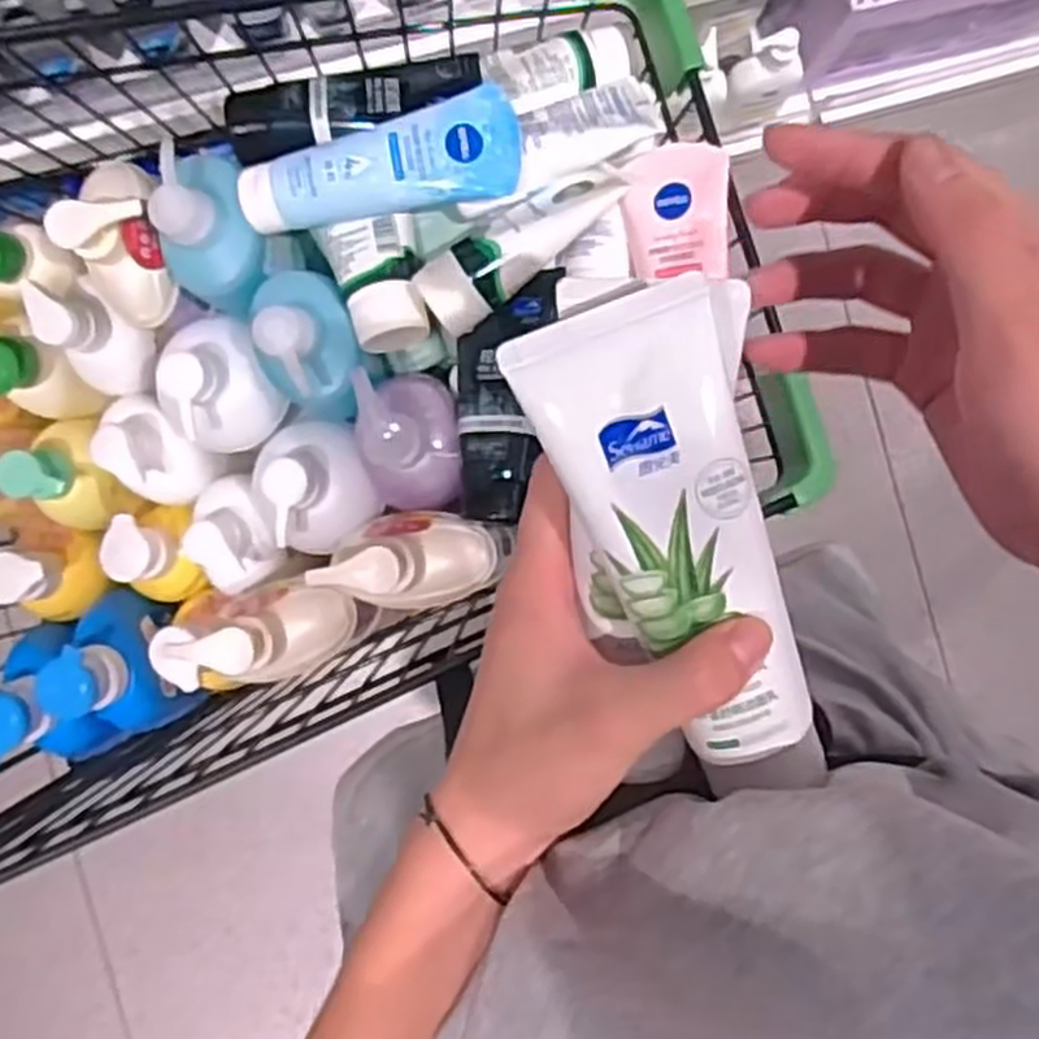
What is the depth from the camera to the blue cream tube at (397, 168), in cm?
60.7
